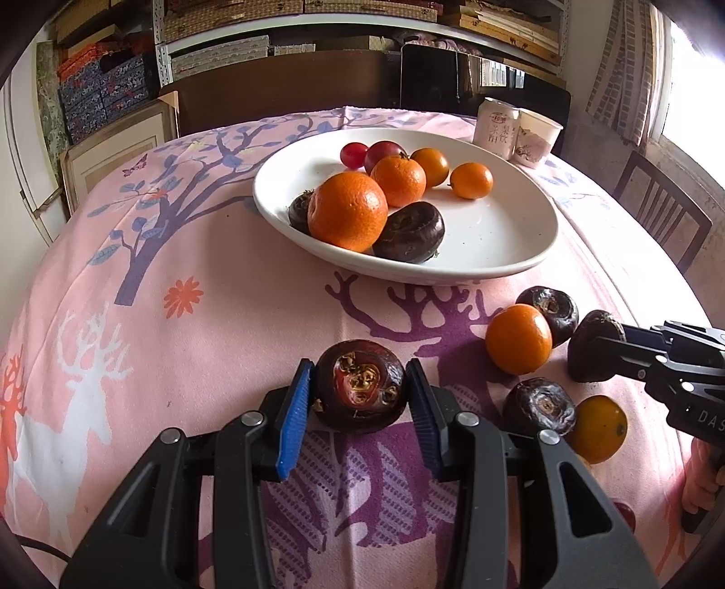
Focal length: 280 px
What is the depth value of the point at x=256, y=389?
12.5 cm
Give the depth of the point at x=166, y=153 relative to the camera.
34.2 cm
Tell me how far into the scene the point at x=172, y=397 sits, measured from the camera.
11.7 cm
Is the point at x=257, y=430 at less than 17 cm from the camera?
yes
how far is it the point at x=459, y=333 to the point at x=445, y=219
10.4 cm
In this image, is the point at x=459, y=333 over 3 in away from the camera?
yes
